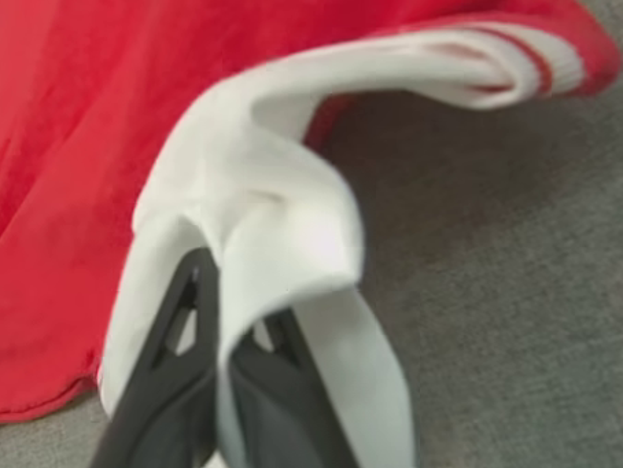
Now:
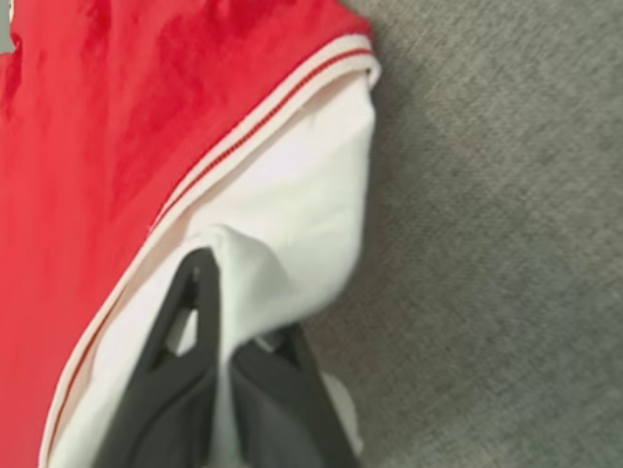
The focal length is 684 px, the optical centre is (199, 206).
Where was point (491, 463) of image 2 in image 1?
[614, 430]
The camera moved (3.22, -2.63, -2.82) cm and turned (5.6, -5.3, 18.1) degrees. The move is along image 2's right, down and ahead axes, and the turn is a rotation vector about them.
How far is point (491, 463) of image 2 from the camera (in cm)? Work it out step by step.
Same point in image 1: (614, 430)
Lens distortion: small
Corrected for the turn = (614, 430) rotated by (-5.6, 5.3, -18.1) degrees = (786, 357)
Parallax in x = 786 − 491 = 295 px
Pixels from centre = 786 − 199 = 587 px
Depth = (focal length × move right − pixels from centre × move ahead) ÷ parallax = (684 × 3.22 − 587 × (-2.82)) ÷ 295 = (2202.48 − (-1655.34)) ÷ 295 = 3857.82 ÷ 295 = 13.1 cm
